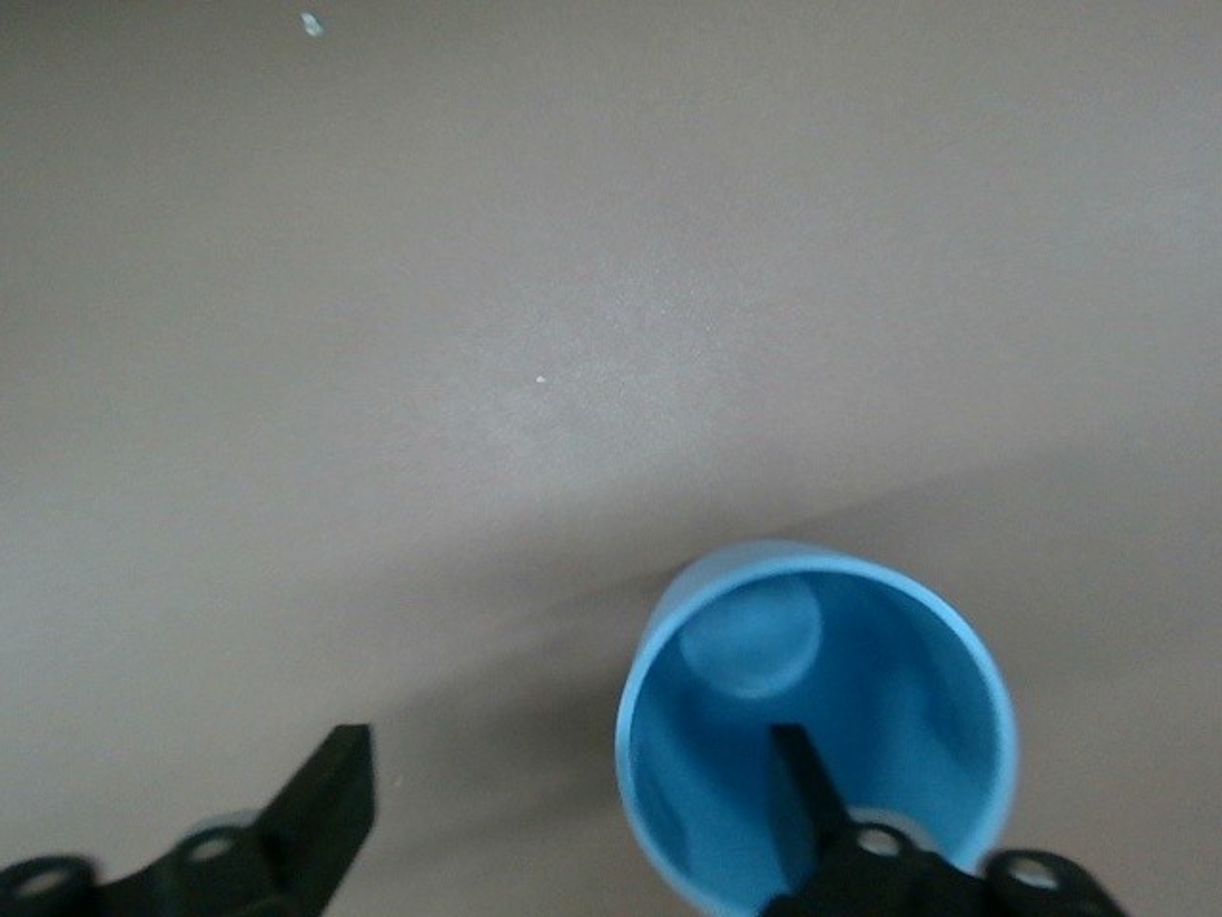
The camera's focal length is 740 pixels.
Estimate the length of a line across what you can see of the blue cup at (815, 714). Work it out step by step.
Actual size ~ 8.1 cm
Edge pixels: (617, 758), (997, 674)
Apparent size = sqrt((997 - 617)**2 + (758 - 674)**2) = 389 px
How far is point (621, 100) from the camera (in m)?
0.251
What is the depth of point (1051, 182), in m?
0.249
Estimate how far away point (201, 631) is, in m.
0.259
